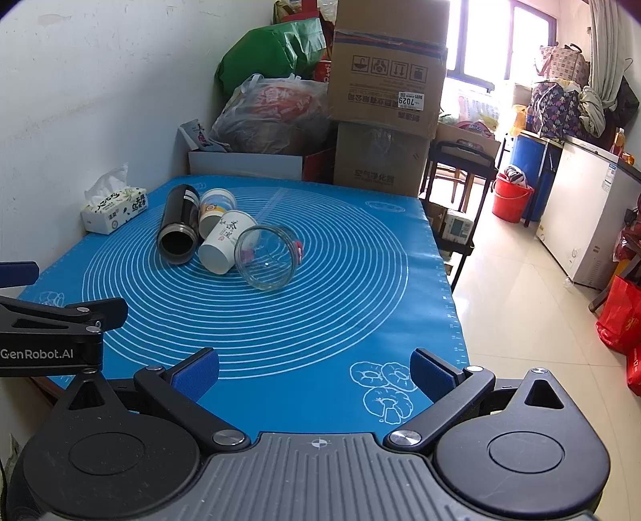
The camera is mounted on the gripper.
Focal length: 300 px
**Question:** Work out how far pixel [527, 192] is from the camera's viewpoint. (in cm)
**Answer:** Approximately 180.0 centimeters.

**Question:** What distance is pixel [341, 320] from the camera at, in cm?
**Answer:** Approximately 34.6 centimeters.

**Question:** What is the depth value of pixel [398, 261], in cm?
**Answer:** Approximately 46.4 centimeters.

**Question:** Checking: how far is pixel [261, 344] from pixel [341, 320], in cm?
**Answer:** Approximately 9.8 centimeters.

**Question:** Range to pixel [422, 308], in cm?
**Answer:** Approximately 37.4 centimeters.

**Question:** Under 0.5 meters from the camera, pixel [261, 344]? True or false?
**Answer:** True.

